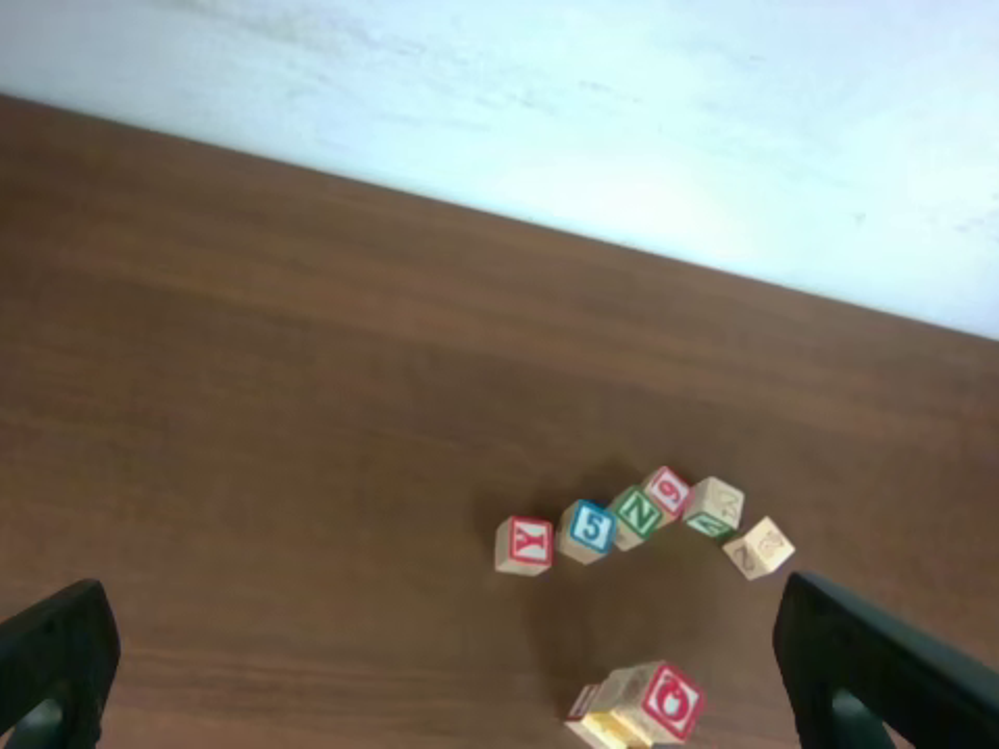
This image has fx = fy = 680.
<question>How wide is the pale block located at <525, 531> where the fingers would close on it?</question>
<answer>I'd estimate 1.5 in.</answer>
